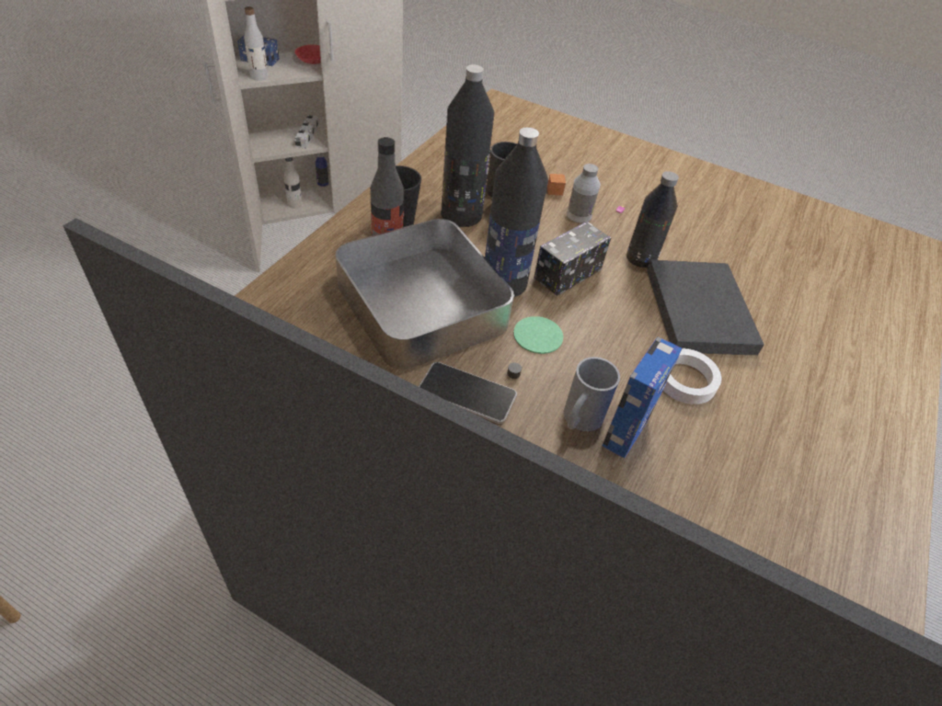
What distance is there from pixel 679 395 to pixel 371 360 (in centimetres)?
51.2

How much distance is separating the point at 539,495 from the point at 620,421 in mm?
317

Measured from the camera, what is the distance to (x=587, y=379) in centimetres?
104.1

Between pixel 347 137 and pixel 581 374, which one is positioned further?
pixel 347 137

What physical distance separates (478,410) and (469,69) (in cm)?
60.1

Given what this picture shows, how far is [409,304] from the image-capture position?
119.1 centimetres

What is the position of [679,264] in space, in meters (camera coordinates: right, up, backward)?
(0.408, 0.174, -1.294)

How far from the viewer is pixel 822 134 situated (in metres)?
3.692

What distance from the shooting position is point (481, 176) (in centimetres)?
128.8

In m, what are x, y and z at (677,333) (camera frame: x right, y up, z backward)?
(0.363, 0.035, -1.162)

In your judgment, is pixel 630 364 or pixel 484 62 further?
pixel 484 62

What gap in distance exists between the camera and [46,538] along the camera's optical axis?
5.806 feet

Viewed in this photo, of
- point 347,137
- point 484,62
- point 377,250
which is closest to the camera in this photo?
point 377,250

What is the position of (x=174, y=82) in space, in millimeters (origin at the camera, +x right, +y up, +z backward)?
(-1554, 1419, -3466)

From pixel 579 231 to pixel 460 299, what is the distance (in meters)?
0.264

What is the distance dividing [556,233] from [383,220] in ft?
1.236

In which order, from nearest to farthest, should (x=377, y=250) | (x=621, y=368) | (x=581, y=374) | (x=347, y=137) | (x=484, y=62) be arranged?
(x=581, y=374) → (x=621, y=368) → (x=377, y=250) → (x=347, y=137) → (x=484, y=62)

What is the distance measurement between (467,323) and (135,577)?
124.5cm

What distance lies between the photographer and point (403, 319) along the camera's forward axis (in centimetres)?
116.5

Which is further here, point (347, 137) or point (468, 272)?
point (347, 137)

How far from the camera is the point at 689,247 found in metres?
1.383

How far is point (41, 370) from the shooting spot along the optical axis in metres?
2.139

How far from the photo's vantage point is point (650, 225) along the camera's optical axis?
1252 mm
